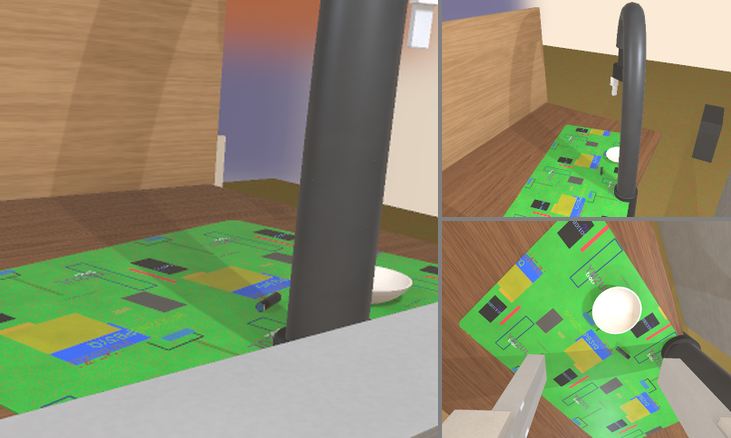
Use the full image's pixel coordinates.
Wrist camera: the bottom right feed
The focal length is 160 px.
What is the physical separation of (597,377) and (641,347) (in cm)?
14.9

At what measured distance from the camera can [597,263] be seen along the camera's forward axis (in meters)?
0.33

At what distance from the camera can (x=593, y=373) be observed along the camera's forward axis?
1.475ft

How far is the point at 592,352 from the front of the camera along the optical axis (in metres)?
0.42

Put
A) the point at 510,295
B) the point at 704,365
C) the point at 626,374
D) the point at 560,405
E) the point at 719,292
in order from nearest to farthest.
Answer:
the point at 704,365 → the point at 510,295 → the point at 626,374 → the point at 560,405 → the point at 719,292

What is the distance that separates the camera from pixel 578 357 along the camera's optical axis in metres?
0.43

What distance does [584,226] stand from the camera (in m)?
0.31

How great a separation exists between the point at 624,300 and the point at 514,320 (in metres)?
0.27

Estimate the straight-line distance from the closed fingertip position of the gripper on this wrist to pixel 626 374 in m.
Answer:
0.37

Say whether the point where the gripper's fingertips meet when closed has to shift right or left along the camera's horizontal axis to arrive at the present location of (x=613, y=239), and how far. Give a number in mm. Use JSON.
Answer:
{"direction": "right", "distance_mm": 42}

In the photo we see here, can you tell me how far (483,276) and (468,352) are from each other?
0.714 feet

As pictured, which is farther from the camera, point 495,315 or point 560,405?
point 560,405

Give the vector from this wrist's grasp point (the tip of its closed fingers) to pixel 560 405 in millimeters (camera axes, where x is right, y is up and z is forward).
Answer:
(-91, -215, 396)

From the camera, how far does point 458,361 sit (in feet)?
1.46

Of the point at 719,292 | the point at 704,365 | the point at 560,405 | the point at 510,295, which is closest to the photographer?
the point at 704,365

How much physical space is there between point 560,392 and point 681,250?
3.255ft

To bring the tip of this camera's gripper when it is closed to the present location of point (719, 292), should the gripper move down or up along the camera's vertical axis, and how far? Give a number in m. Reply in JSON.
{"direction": "up", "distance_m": 0.199}

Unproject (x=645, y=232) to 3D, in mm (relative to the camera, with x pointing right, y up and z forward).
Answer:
(115, 190, 311)

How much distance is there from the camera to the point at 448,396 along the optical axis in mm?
498

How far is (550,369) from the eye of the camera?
447mm

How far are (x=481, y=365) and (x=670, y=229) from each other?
114.4 centimetres

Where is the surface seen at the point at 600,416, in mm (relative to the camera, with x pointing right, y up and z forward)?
(45, -282, 519)

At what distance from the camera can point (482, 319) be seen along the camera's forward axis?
389 millimetres

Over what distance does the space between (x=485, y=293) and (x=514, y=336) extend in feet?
0.39

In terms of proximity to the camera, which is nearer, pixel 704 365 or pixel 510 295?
pixel 704 365

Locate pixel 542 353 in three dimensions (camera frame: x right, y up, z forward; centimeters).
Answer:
(-11.7, -6.4, 42.6)

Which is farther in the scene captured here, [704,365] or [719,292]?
[719,292]
